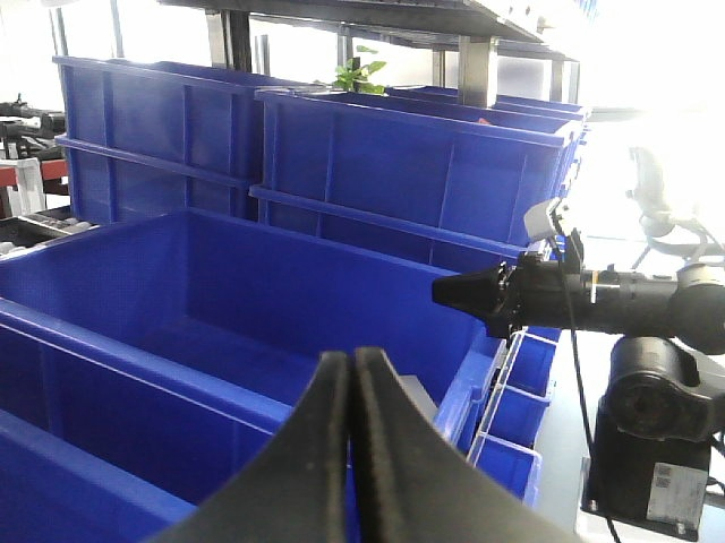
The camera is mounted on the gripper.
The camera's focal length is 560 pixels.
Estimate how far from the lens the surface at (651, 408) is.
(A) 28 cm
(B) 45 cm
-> (B)
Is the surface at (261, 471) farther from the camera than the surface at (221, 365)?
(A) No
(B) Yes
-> (A)
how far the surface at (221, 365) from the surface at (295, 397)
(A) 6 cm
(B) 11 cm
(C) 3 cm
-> (B)
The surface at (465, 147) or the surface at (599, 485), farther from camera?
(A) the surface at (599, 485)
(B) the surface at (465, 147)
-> (B)
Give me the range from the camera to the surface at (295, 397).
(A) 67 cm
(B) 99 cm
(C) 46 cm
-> (A)
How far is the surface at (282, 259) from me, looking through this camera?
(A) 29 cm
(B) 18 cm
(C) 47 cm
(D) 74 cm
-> (D)
